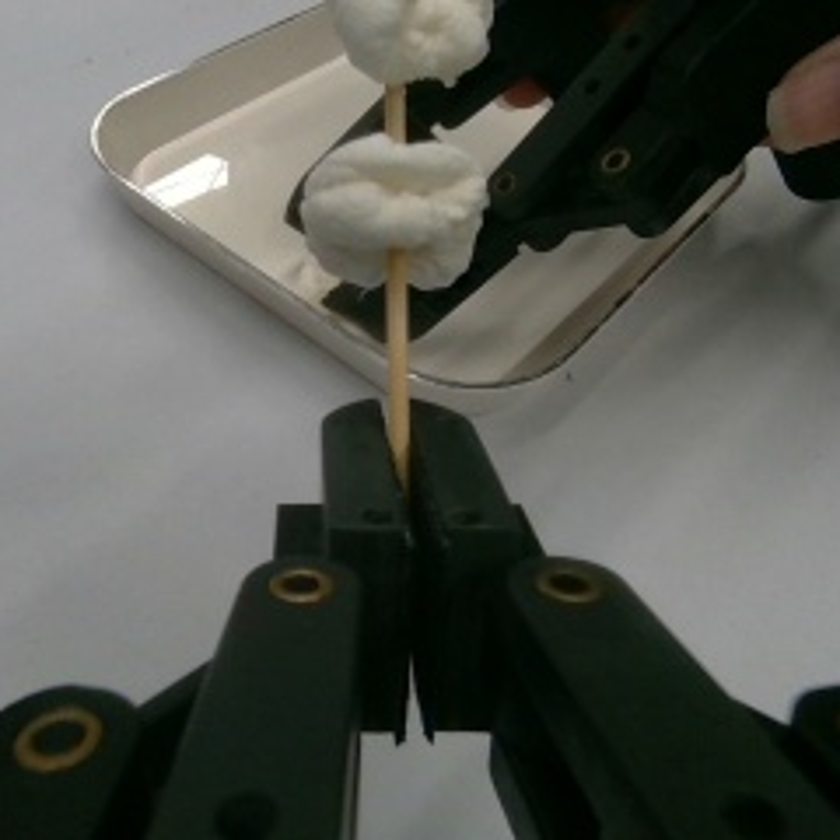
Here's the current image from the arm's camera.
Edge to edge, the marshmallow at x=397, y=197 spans 2.3 cm.
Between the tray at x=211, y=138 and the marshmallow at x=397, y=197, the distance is 16.4 cm.
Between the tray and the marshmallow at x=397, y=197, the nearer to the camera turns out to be the marshmallow.
